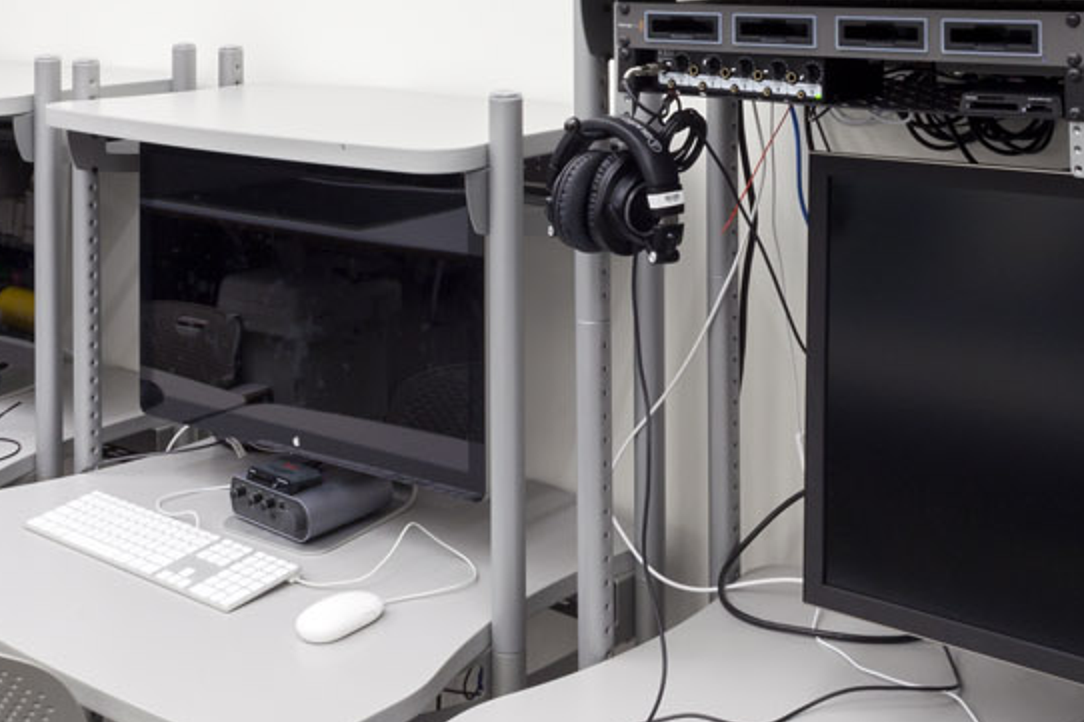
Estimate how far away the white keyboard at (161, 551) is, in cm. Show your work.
Edges: (28, 524), (296, 573)
Physical span ≈ 34.7 cm
Apparent span = √((296 − 28)² + (573 − 524)²) = 272 px
Focal length ≈ 1620 px
Depth = focal length × physical span / apparent span = 1620 × 34.7 / 272 = 206.7 cm
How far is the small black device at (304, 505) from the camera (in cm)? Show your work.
Edges: (234, 475), (393, 508)
Physical span ≈ 21.8 cm
Apparent span = √((393 − 234)² + (508 − 475)²) = 162 px
Depth = focal length × physical span / apparent span = 1620 × 21.8 / 162 = 218.0 cm
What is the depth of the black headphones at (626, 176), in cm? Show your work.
Edges: (551, 156), (702, 156)
Physical span ≈ 14.9 cm
Apparent span = 702 − 551 = 151 px
Depth = focal length × physical span / apparent span = 1620 × 14.9 / 151 = 159.9 cm
